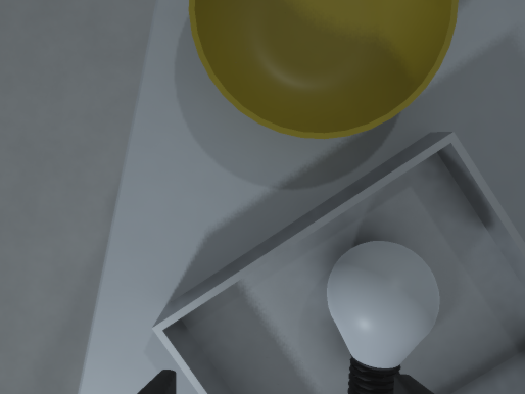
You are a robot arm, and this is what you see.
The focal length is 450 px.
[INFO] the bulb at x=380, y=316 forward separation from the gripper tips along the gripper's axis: 0.06 meters
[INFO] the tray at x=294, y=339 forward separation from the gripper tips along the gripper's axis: 0.12 meters
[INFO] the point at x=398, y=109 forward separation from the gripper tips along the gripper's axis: 0.08 meters
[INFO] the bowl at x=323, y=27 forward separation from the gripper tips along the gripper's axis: 0.11 meters
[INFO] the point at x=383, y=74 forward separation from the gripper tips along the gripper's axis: 0.10 meters
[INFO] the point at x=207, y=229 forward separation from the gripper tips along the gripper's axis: 0.12 meters
